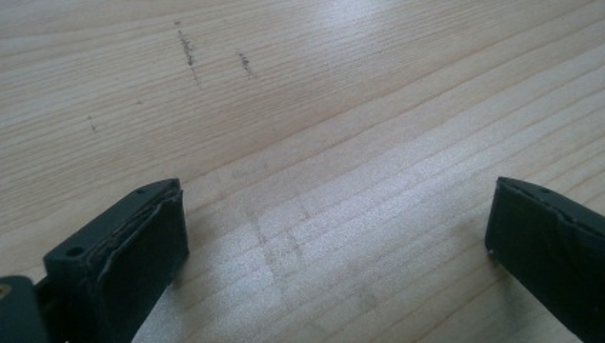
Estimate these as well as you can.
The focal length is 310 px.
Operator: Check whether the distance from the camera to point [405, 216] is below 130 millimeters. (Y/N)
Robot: Y
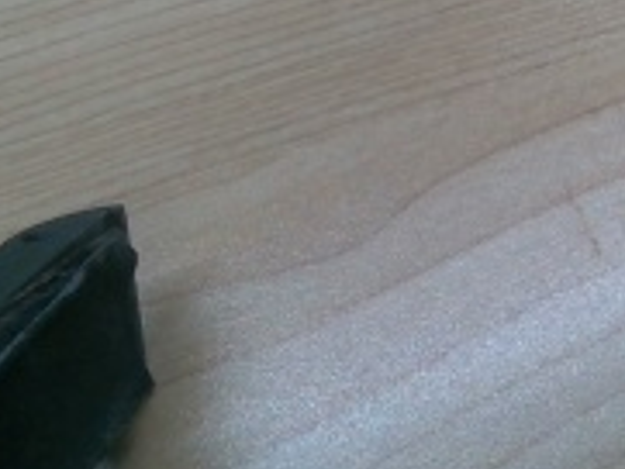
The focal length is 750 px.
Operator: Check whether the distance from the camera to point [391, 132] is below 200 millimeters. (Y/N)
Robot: Y
